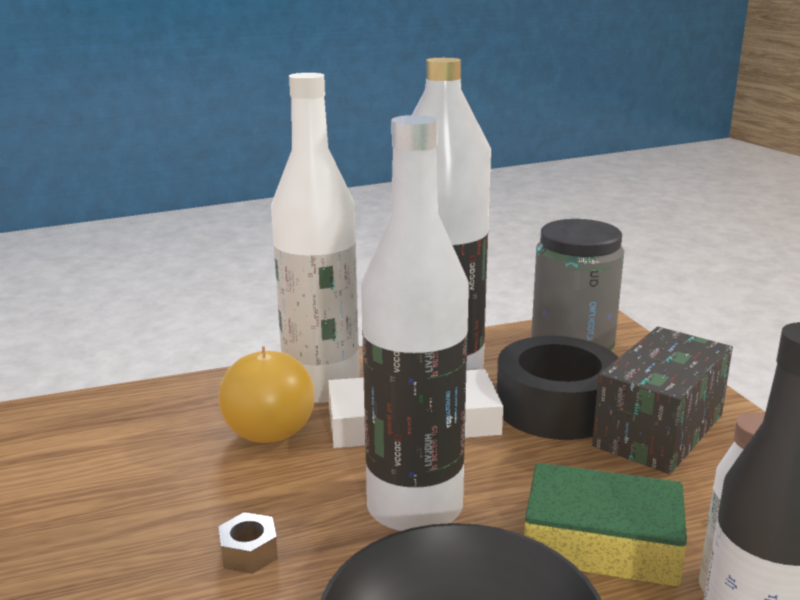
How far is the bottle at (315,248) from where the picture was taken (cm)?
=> 76.6
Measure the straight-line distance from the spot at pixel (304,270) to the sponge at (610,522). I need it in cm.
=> 34.4
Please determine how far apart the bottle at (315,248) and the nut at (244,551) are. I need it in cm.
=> 27.8
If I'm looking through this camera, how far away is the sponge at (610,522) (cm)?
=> 59.1
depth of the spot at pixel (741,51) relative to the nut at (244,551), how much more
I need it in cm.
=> 412.6
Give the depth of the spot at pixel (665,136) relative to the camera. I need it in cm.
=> 470.9
